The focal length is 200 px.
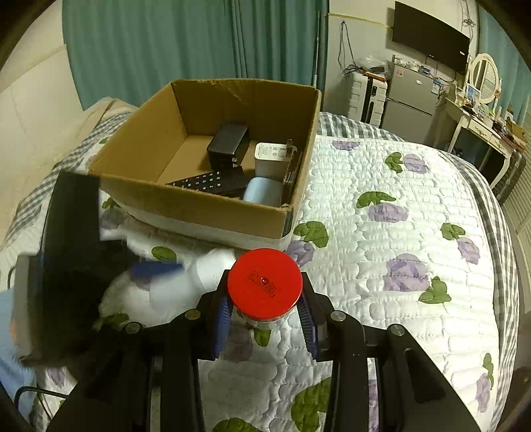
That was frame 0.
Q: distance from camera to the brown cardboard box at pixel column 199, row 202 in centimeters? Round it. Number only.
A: 14
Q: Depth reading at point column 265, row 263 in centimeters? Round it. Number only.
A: 10
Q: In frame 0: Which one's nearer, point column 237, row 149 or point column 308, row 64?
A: point column 237, row 149
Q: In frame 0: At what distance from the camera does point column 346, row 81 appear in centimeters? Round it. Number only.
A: 143
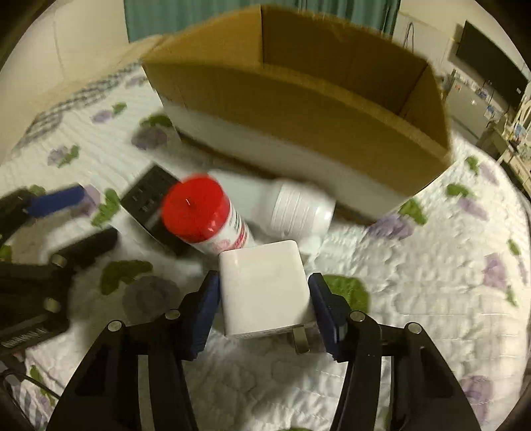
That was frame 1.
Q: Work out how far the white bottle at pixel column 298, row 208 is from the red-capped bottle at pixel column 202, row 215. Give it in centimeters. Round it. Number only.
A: 6
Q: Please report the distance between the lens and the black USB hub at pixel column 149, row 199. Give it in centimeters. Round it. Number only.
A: 11
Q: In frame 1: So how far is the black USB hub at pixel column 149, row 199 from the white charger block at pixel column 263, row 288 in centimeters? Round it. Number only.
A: 8
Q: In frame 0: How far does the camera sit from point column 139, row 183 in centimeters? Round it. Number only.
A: 14
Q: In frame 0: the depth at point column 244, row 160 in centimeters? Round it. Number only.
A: 28
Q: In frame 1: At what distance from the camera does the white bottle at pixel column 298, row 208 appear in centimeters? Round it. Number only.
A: 13
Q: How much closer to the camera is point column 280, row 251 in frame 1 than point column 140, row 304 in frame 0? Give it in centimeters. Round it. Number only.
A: 7
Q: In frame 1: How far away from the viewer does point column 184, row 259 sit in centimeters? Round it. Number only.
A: 14
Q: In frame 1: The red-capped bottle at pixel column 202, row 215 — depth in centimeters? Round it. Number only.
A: 9
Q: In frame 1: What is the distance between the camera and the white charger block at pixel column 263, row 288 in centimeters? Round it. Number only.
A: 10
